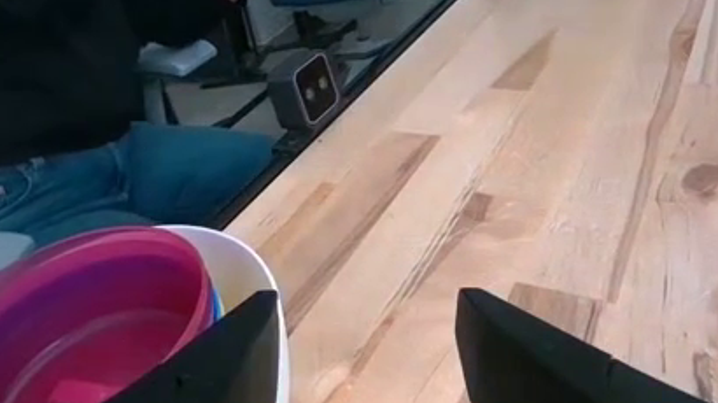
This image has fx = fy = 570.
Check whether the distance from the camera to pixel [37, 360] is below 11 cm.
nope
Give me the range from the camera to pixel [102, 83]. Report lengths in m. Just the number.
0.63
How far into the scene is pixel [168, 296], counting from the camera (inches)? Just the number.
10
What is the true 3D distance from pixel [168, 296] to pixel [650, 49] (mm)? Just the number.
388
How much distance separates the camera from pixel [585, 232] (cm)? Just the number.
30
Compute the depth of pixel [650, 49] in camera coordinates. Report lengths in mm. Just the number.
440
